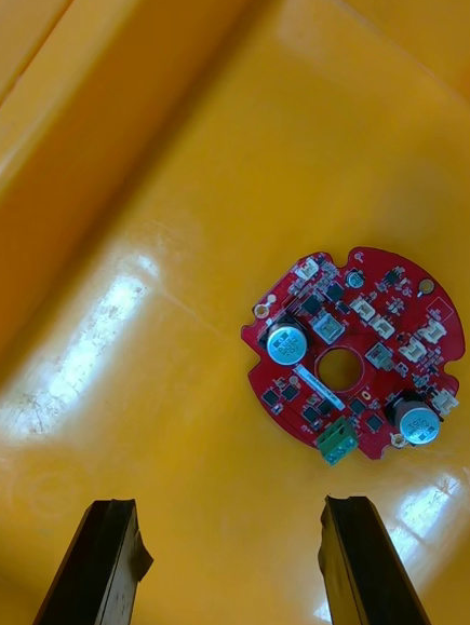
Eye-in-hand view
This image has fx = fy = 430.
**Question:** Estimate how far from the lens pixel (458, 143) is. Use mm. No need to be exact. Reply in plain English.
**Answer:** Looks like 187 millimetres.

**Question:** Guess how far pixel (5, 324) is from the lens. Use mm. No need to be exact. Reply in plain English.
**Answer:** Somewhere near 175 millimetres.

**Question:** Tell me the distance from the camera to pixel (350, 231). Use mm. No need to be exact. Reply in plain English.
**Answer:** Roughly 187 millimetres.

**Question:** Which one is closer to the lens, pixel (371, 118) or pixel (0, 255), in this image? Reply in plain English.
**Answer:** Pixel (0, 255) is nearer.

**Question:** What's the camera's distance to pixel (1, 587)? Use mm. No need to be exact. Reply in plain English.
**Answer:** 192 millimetres, roughly.

